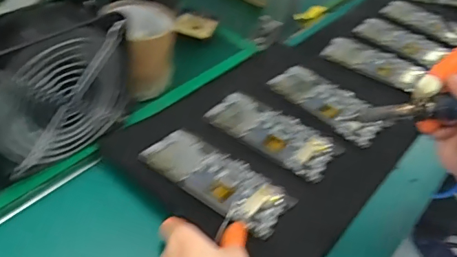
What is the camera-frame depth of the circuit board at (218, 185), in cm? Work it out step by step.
Edges: (156, 142), (272, 233)
True size across the view ≈ 15.4 cm
Size in pixels = √((272 - 156)² + (233 - 142)²) = 147 px
Focal length ≈ 450 px
Distance = focal length × true size / size in pixels = 450 × 15.4 / 147 = 47.1 cm
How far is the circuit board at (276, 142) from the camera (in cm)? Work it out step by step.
Edges: (218, 103), (326, 166)
True size across the view ≈ 15.0 cm
Size in pixels = √((326 - 218)² + (166 - 103)²) = 125 px
Distance = focal length × true size / size in pixels = 450 × 15.0 / 125 = 54.0 cm
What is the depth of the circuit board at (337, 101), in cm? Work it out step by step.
Edges: (281, 73), (376, 136)
True size across the view ≈ 14.8 cm
Size in pixels = √((376 - 281)² + (136 - 73)²) = 114 px
Distance = focal length × true size / size in pixels = 450 × 14.8 / 114 = 58.4 cm
